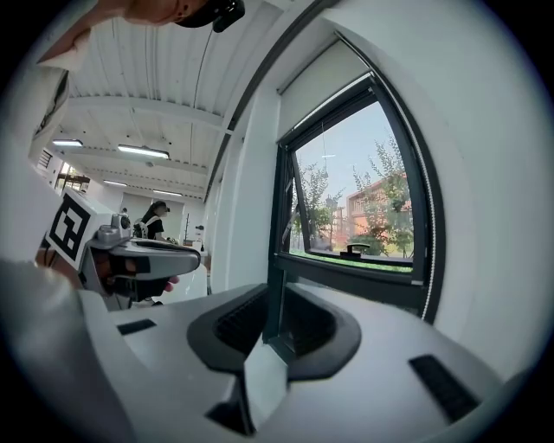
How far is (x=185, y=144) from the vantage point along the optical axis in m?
2.115

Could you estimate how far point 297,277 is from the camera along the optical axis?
2.681 ft

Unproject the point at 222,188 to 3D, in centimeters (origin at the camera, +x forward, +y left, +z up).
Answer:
(151.5, 65.8, 37.5)

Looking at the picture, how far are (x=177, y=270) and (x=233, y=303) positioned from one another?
4.14 inches

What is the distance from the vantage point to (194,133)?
184.9 centimetres

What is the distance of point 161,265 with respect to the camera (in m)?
0.108

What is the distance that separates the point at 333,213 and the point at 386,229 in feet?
0.981

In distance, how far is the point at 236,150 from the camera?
1.645 m

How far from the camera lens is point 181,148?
2203 mm

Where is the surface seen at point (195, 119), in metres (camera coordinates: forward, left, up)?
(1.400, 1.145, 1.393)

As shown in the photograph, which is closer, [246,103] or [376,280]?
[376,280]

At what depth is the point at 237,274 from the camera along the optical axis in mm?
654

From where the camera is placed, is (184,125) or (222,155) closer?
(184,125)

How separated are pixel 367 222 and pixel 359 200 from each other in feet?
0.389

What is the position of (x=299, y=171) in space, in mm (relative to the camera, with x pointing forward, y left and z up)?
(918, -171, 345)

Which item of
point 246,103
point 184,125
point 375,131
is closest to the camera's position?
point 375,131

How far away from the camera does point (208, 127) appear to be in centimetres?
174.2

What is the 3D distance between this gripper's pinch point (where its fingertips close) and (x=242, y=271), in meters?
0.639

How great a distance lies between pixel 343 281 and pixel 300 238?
0.517 m

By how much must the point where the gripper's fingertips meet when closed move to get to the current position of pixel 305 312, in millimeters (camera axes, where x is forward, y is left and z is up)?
(-24, -28, -16)

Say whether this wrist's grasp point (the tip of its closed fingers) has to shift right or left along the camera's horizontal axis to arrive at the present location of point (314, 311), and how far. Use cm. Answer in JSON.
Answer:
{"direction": "right", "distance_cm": 3.2}

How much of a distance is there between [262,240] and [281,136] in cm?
72.0

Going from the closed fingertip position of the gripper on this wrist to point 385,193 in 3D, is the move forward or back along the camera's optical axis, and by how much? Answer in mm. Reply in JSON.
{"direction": "forward", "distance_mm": 374}

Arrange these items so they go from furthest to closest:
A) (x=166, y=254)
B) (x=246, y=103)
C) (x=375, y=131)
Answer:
(x=246, y=103), (x=375, y=131), (x=166, y=254)

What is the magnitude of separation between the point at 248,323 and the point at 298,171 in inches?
37.34

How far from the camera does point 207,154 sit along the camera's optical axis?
8.141 feet

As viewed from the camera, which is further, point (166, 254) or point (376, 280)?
point (376, 280)
